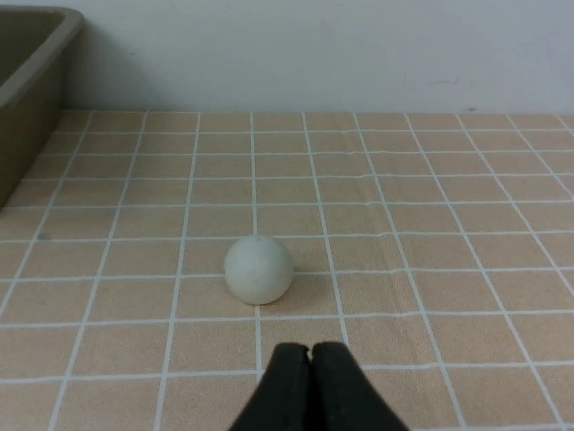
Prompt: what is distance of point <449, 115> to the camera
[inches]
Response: Roughly 23.1 inches

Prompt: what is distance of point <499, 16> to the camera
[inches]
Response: Roughly 21.1 inches

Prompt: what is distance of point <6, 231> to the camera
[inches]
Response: Roughly 16.2 inches

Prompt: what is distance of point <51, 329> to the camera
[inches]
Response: Roughly 13.3 inches

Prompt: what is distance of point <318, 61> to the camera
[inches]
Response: Roughly 21.9 inches

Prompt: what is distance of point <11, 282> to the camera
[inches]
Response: Roughly 14.5 inches

